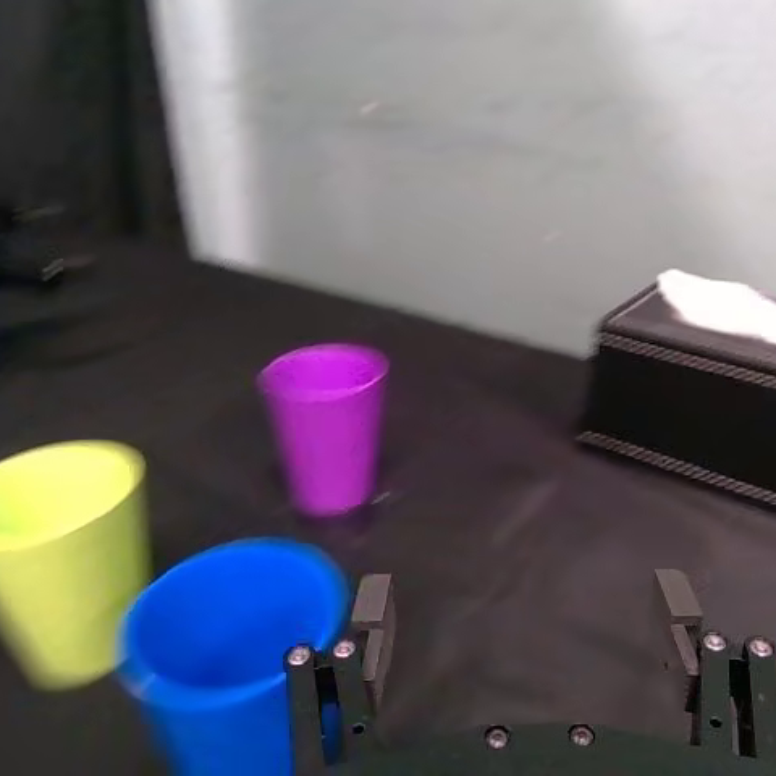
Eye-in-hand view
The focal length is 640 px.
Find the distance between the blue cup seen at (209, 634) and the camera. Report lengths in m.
The depth is 0.223 metres.
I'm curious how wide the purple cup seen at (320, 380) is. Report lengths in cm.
Roughly 5.7 centimetres.
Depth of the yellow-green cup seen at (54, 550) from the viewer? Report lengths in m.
I'd say 0.220 metres.
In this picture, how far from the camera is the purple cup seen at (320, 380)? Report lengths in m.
I'd estimate 0.383 metres.
